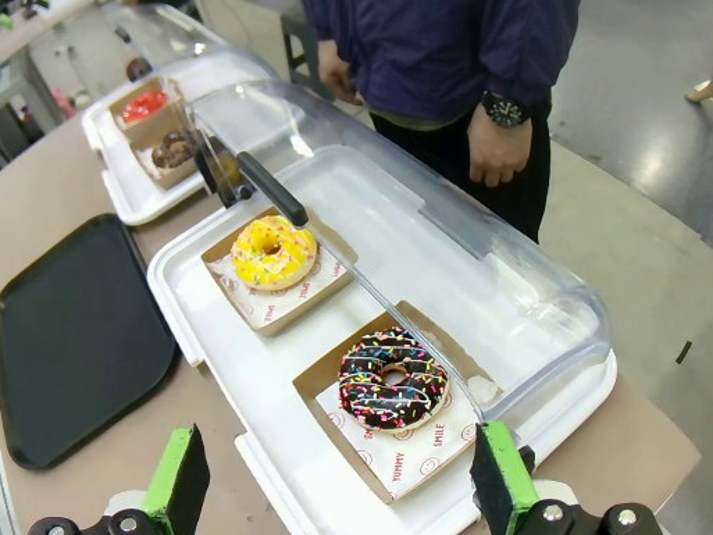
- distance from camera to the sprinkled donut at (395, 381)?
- 422 millimeters
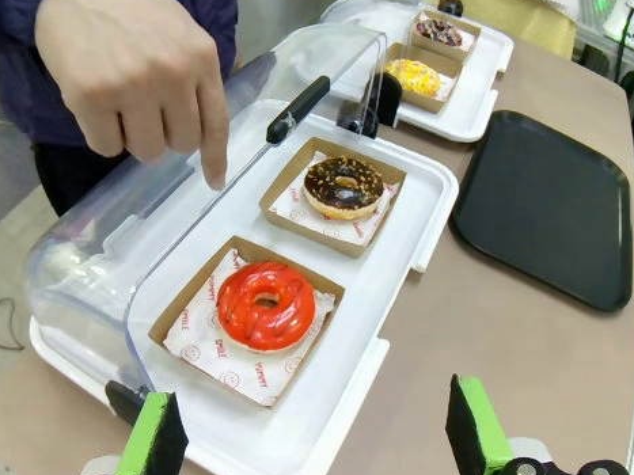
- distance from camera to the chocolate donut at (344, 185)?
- 571 millimeters
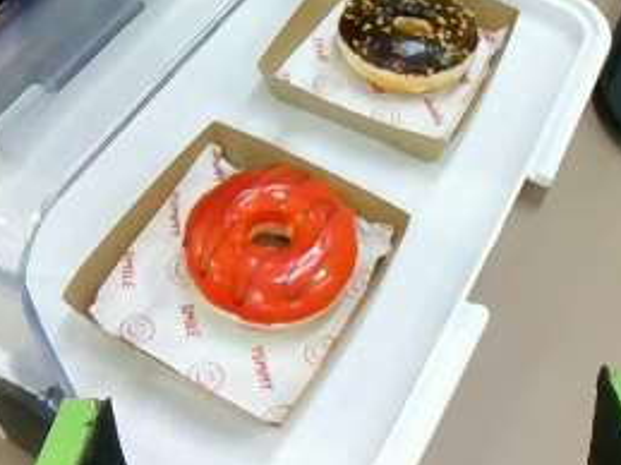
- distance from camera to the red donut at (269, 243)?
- 464 millimeters
